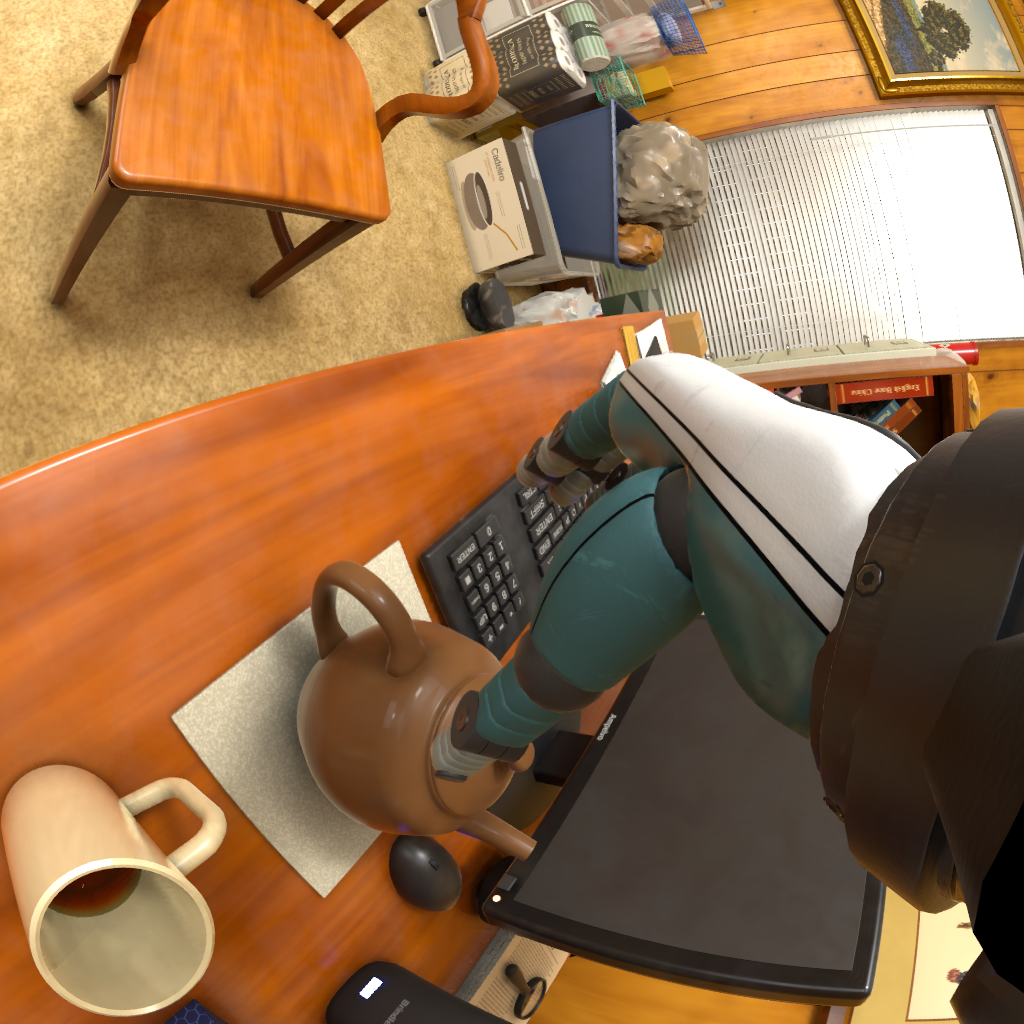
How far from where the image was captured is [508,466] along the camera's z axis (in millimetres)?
540

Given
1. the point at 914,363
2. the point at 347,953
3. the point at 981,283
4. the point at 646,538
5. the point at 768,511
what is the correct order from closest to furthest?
1. the point at 768,511
2. the point at 646,538
3. the point at 347,953
4. the point at 914,363
5. the point at 981,283

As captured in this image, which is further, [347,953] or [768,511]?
[347,953]

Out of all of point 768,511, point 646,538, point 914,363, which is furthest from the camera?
point 914,363

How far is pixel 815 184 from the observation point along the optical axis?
1.500m

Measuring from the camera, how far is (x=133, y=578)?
23.2 centimetres

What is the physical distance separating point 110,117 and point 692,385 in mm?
1116

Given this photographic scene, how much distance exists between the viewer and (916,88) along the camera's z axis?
3.481 feet

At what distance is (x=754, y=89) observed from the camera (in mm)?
1417

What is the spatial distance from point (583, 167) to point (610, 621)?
1905mm

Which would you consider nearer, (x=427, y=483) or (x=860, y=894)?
(x=860, y=894)

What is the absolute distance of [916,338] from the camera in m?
1.519

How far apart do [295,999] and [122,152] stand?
2.897 ft

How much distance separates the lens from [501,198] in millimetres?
1618

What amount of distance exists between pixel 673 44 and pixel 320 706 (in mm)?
2193

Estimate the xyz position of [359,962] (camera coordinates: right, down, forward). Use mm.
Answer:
(-127, 376, 319)

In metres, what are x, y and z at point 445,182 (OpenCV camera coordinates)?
(-0.240, -1.188, 1.656)

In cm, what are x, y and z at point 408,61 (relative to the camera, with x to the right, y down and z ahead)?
(-38.9, -169.4, 147.0)

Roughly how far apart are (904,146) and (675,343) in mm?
1361

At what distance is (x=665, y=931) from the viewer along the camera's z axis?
0.876 feet

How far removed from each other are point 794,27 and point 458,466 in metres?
2.243

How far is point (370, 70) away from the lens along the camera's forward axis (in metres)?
1.318

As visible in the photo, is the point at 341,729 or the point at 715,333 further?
the point at 715,333
